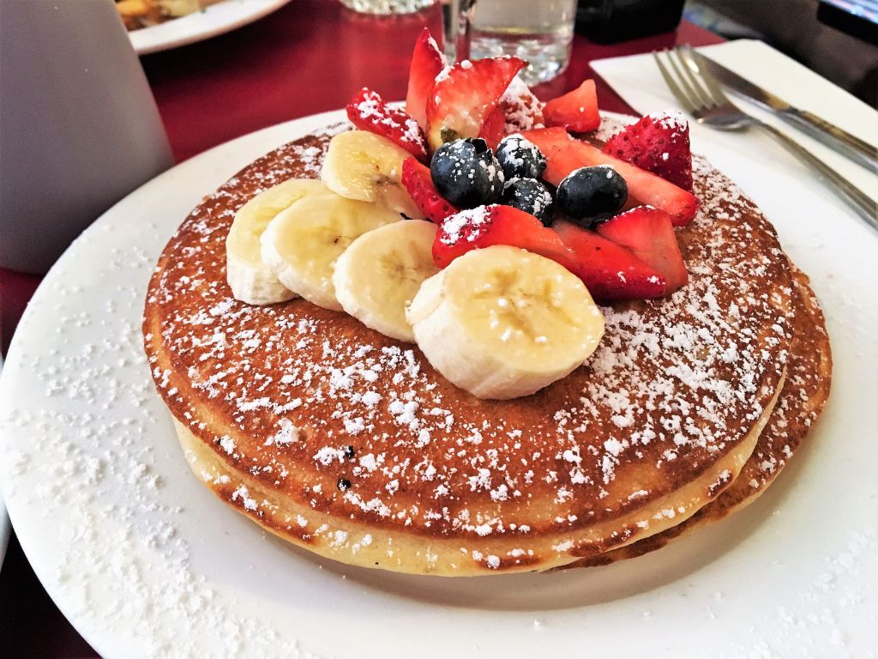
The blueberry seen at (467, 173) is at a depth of 22 centimetres.
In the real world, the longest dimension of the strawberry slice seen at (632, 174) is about 5 centimetres.
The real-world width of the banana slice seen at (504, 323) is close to 3 centimetres.
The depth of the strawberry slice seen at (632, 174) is 24 centimetres.
